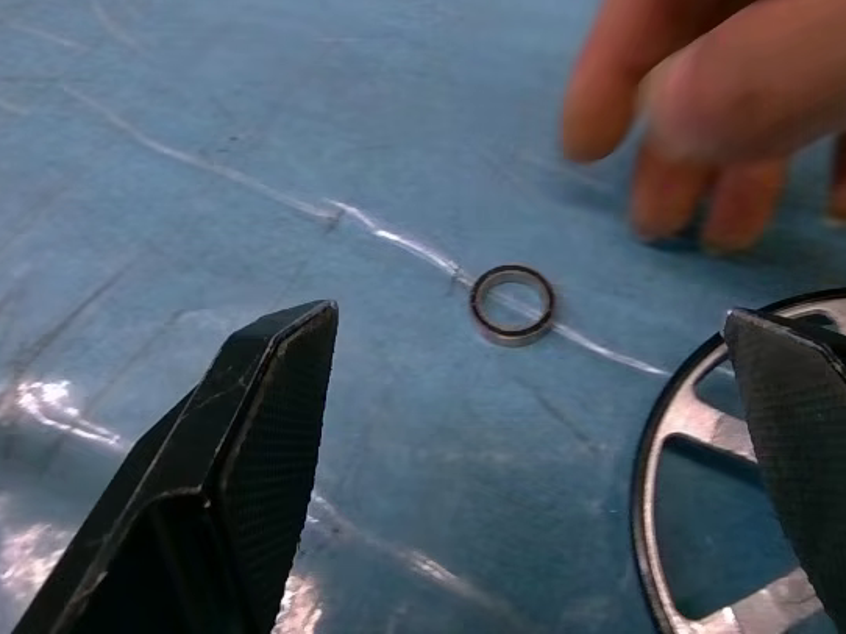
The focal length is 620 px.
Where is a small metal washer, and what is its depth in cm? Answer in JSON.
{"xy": [511, 274], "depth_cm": 15.0}
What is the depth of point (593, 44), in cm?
13.5
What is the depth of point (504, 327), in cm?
14.3
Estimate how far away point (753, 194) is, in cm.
13.8
